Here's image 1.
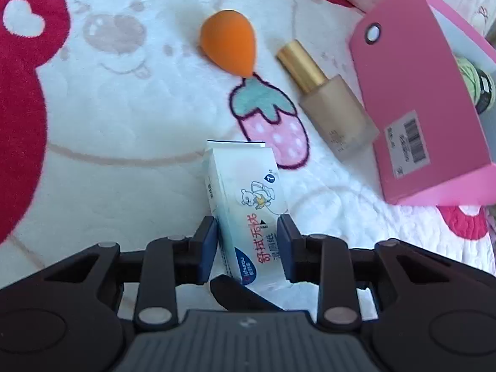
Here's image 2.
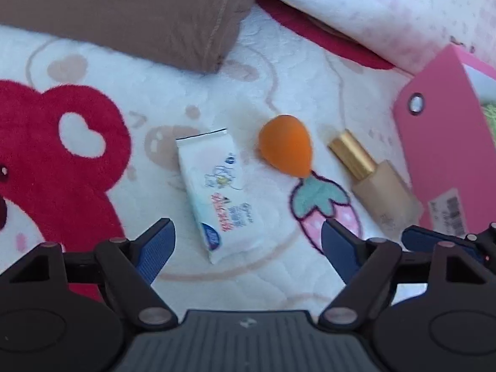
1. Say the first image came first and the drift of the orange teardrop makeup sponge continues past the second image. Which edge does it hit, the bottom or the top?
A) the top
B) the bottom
B
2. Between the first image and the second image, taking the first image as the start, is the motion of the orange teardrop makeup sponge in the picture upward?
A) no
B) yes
A
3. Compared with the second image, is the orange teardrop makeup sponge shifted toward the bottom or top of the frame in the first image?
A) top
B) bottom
A
